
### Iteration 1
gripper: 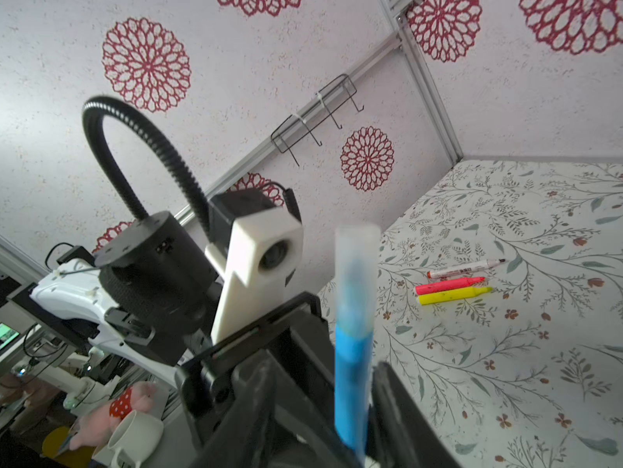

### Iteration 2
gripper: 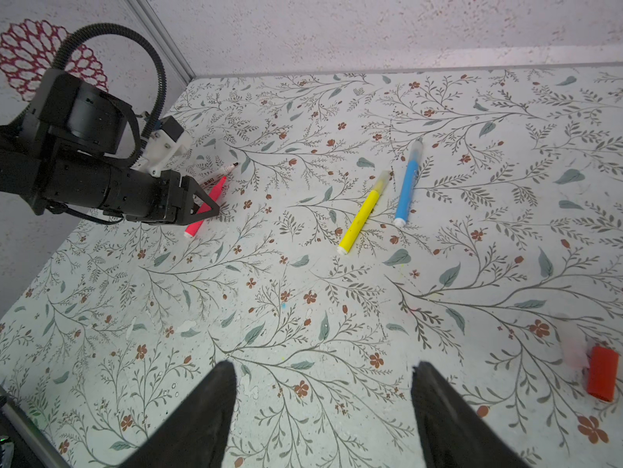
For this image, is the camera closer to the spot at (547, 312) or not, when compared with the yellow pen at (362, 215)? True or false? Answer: true
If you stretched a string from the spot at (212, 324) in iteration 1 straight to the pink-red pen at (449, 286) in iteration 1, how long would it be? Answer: 0.41 m
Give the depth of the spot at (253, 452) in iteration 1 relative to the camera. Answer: 0.07 m
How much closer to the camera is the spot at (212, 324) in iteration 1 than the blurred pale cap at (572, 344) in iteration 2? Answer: 0.03 m
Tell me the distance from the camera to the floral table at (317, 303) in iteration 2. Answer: 0.33 m
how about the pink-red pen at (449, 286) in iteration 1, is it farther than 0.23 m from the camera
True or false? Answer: true
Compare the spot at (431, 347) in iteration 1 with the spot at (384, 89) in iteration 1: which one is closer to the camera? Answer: the spot at (431, 347) in iteration 1
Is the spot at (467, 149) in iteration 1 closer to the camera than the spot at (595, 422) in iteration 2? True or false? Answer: false
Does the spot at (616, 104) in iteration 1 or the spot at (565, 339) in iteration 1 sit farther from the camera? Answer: the spot at (616, 104) in iteration 1
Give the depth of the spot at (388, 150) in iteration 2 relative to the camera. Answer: 0.41 m
